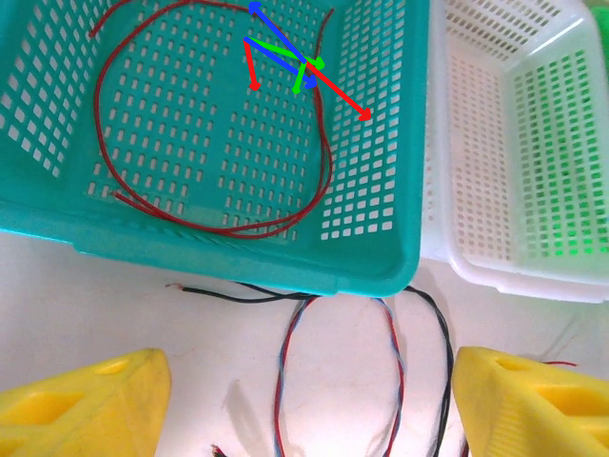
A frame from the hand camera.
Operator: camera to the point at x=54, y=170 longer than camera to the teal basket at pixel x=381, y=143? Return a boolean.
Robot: false
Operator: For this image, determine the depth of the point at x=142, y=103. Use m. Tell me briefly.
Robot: The point at x=142, y=103 sits about 0.293m away.
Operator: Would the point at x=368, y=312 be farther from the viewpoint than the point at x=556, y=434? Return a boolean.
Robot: true
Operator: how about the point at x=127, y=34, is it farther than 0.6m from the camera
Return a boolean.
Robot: false
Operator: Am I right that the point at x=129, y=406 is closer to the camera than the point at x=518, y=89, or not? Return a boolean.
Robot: true
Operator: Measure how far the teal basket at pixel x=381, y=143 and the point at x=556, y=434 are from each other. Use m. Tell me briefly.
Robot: approx 0.260m
